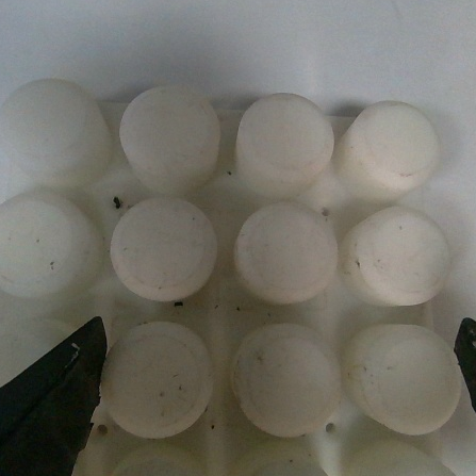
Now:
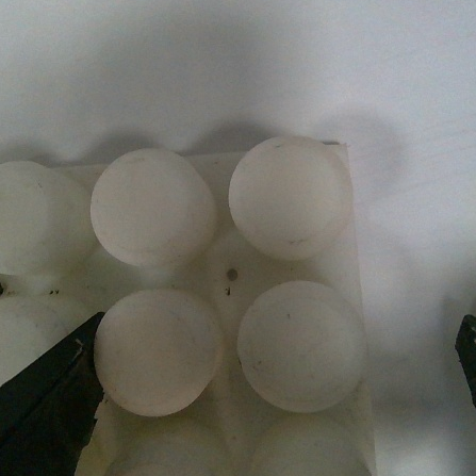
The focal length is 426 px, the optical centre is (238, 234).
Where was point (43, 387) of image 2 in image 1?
on the gripper
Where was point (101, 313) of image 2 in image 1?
on the gripper
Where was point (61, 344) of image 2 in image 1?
on the gripper
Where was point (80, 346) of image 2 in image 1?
on the gripper
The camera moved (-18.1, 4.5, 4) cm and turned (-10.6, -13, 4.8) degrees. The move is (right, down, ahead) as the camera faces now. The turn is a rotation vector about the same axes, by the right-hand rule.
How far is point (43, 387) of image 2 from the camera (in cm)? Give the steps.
Match in image 1: it moves with the camera, so can't triangulate
Estimated depth ≈ 7.3 cm
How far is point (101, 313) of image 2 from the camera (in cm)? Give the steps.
Match in image 1: it moves with the camera, so can't triangulate
Estimated depth ≈ 10.0 cm
